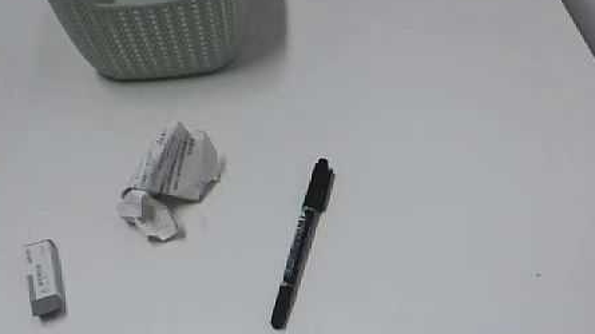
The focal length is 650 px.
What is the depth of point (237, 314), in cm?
39.0
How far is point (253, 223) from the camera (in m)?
0.43
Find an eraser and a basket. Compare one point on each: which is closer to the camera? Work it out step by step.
Eraser: at (42, 257), depth: about 40.5 cm
Basket: at (143, 19), depth: about 47.1 cm
Depths: 40.5 < 47.1
Closer to the camera: eraser
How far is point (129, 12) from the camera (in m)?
0.47
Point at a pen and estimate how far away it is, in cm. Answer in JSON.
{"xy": [314, 203], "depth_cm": 43.2}
